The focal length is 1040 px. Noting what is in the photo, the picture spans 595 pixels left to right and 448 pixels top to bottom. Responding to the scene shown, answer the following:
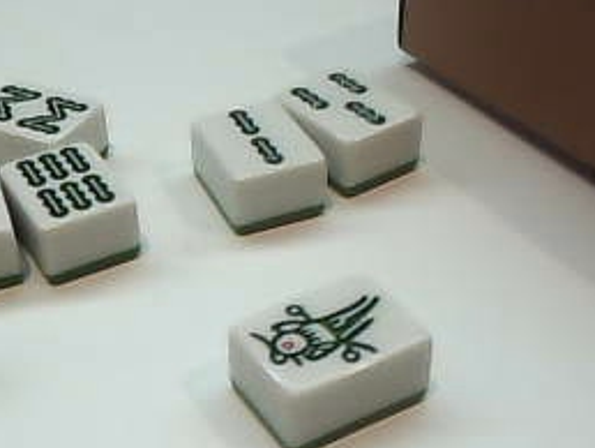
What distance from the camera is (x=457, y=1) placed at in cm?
38.5

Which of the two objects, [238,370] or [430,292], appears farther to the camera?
[430,292]

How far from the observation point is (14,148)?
356 mm

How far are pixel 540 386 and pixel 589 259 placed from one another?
0.06 meters

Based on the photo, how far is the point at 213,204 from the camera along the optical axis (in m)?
0.36

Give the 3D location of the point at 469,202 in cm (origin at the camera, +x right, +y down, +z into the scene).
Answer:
(5.6, -0.7, 35.7)

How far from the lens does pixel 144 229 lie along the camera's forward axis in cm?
34.5

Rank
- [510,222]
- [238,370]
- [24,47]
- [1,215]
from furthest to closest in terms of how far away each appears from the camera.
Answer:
1. [24,47]
2. [510,222]
3. [1,215]
4. [238,370]

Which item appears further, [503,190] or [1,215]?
[503,190]

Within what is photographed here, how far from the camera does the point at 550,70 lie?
354 mm

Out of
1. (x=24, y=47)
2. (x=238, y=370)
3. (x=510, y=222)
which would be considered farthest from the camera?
(x=24, y=47)

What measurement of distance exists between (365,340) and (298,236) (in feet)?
0.26

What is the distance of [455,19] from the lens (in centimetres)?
38.9

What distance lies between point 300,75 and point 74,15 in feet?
0.40

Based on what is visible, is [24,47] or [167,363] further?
[24,47]

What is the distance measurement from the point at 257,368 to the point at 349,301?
0.109 ft

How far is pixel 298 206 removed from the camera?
0.34 metres

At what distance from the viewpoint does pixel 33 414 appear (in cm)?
27.5

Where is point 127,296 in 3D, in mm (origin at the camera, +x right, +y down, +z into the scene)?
(-52, 22, 317)

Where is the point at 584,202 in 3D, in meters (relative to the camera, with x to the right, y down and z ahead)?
(0.092, -0.007, 0.357)

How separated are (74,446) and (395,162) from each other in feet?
0.51

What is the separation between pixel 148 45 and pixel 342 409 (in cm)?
24.0

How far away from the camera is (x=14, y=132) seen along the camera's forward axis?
35.4 centimetres
